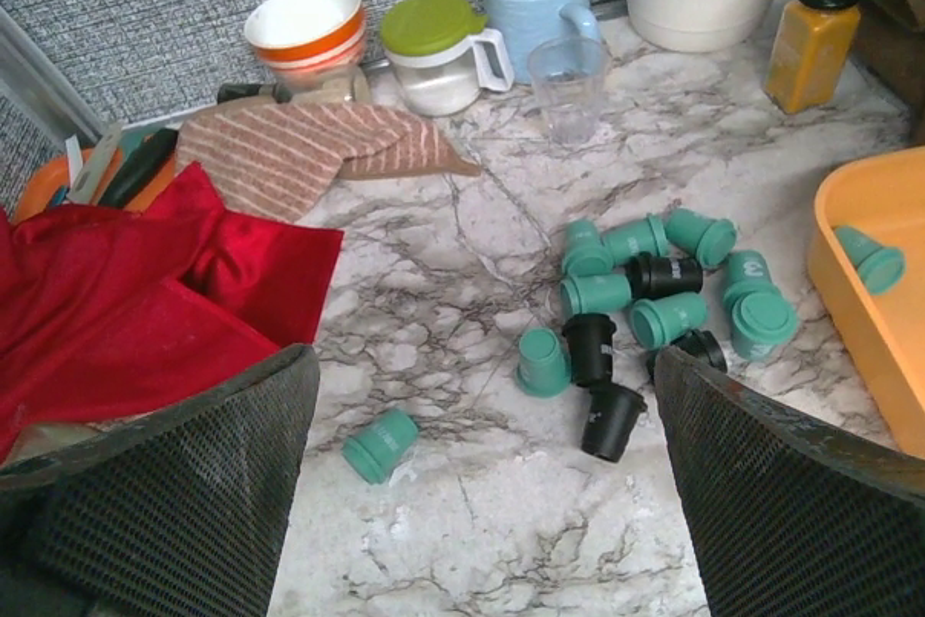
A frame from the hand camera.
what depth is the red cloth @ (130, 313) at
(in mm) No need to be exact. around 417 mm
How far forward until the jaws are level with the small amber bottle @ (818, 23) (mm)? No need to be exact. around 342 mm
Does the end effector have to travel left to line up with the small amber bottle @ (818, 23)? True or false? false
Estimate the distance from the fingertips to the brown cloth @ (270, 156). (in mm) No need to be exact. around 421 mm
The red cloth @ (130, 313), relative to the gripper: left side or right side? left
